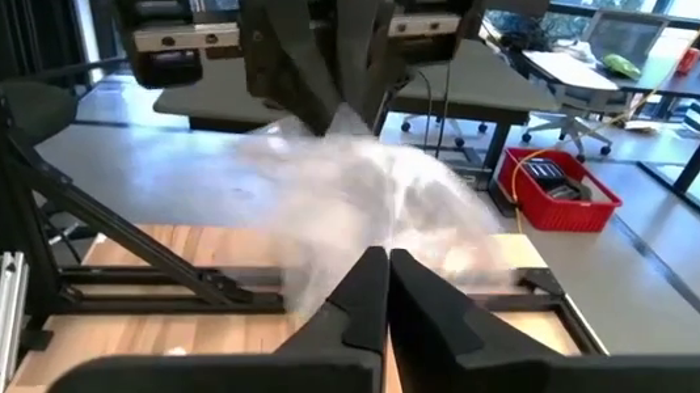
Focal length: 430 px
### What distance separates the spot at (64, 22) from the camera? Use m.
Somewhere near 2.361 meters.

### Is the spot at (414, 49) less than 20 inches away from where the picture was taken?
yep

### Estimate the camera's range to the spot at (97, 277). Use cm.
58.1 centimeters.

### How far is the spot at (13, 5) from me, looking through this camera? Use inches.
It's about 80.4 inches away.

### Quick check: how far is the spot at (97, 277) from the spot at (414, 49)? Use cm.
The distance is about 54.3 centimeters.

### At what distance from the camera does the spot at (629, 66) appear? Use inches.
89.2 inches.

